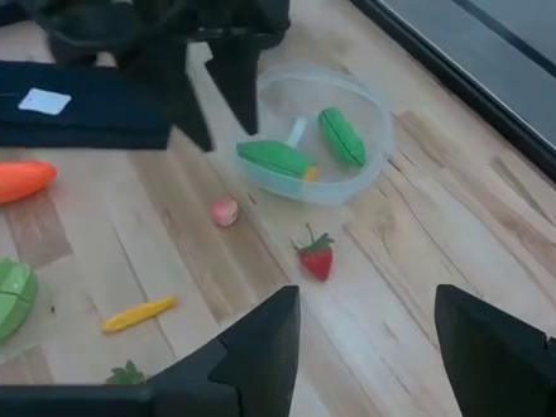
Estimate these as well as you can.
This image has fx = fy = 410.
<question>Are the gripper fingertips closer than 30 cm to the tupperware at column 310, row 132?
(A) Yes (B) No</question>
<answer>(B) No</answer>
